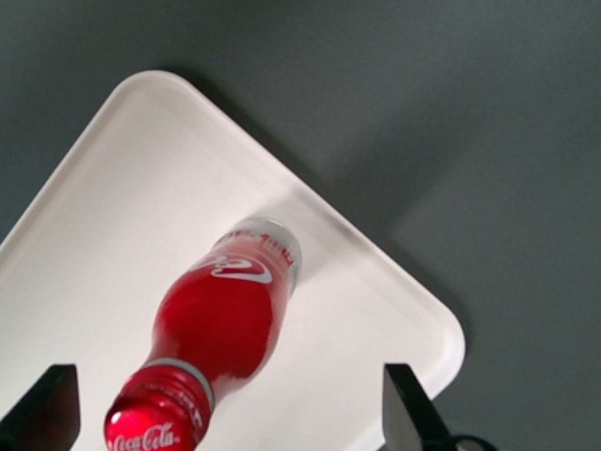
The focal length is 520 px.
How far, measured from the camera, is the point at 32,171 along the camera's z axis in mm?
317

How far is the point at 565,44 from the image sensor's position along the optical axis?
284 mm

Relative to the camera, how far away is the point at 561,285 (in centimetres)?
30.9

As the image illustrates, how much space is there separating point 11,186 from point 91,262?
0.073 m

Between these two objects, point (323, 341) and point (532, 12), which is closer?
point (532, 12)

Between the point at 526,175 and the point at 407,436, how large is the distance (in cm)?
22.5

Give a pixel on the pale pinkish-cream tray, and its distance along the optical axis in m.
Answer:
[63,276], 0.327 m

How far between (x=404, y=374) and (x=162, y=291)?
0.224m

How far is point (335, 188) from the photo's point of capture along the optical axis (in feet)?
1.006

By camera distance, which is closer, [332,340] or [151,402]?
[151,402]

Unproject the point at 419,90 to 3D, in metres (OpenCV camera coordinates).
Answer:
(0.067, -0.077, 0.294)

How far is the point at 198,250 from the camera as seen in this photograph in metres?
0.318

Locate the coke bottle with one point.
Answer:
[226,323]

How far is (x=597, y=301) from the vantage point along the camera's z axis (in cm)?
30.9

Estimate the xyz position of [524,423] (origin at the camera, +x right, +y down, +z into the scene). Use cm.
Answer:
(13.3, 11.8, 32.6)

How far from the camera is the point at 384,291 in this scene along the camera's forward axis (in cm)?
31.4

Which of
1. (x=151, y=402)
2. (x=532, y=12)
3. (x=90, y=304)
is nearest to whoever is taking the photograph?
(x=151, y=402)

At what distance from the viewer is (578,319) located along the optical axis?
12.27 inches

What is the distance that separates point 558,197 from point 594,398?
0.121m
